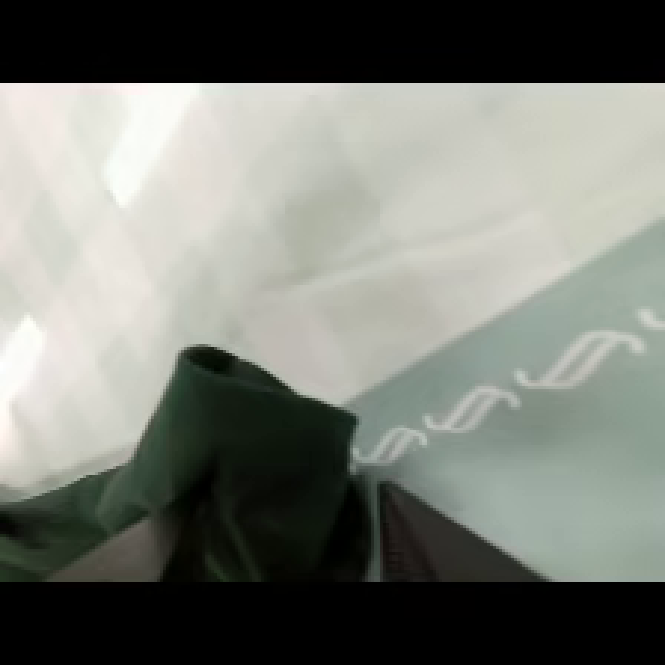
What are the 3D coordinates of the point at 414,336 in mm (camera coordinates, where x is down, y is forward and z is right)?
(-10, 200, 37)

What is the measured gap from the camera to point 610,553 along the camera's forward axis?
175 mm

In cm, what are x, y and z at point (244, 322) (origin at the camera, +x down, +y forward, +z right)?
(-1.8, 25.8, -1.7)

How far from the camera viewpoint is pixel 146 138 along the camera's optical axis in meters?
0.27

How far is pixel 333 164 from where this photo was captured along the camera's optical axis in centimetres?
20.4

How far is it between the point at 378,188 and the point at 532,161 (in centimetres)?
4.7

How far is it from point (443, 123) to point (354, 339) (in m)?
0.07

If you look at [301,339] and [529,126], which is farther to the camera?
[301,339]

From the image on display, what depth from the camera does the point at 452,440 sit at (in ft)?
0.66

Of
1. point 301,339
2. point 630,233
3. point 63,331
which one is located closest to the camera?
point 630,233

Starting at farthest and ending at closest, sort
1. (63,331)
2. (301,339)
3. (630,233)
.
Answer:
1. (63,331)
2. (301,339)
3. (630,233)

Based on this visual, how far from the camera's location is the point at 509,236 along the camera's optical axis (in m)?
0.17

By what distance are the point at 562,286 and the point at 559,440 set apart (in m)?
0.04

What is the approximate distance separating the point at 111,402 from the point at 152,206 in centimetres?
12.5

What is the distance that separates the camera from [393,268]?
0.651ft

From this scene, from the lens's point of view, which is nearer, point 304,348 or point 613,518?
point 613,518

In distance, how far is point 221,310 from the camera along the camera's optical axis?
10.49 inches

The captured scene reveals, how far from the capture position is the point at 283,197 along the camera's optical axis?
0.22 meters

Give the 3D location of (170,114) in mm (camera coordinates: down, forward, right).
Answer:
(-94, 251, -43)

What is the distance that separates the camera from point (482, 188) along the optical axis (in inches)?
6.71

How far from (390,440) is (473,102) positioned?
4.13 inches

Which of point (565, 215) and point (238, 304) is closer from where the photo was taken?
point (565, 215)

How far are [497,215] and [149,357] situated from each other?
19.2 centimetres
